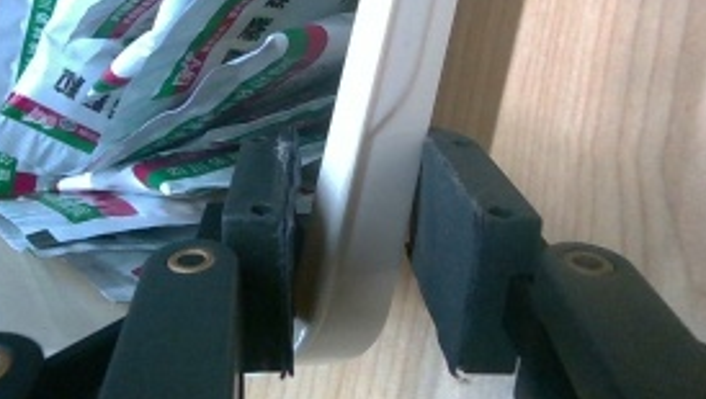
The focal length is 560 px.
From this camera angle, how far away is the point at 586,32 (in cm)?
12.1

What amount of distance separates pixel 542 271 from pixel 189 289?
0.043 meters

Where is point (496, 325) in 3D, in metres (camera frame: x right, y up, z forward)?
(0.019, -0.017, 0.081)

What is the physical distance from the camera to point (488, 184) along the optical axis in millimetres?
82

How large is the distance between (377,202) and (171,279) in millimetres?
38

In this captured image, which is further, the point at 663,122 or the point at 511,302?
the point at 663,122

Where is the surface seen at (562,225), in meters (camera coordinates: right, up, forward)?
(0.043, -0.005, 0.119)

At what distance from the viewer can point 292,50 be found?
0.115 m

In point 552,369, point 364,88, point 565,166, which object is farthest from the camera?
point 565,166

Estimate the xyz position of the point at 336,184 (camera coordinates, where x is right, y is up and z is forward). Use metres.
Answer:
(-0.003, 0.003, 0.091)

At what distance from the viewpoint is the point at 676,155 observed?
0.346ft

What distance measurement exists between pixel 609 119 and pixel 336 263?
64 millimetres

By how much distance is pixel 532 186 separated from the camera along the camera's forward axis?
0.125m

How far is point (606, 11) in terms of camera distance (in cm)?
11.8

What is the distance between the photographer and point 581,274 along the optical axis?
0.233 feet

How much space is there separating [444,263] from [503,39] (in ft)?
0.236

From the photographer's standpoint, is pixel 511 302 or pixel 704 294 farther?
pixel 704 294

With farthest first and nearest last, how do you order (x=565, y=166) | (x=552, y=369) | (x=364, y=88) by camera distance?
1. (x=565, y=166)
2. (x=364, y=88)
3. (x=552, y=369)

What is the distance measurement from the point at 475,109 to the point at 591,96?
0.028 m

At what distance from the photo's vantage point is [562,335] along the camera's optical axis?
6.5cm

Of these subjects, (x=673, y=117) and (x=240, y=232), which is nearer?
(x=240, y=232)

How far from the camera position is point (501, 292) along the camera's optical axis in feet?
0.257

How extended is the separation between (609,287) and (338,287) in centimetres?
4.0
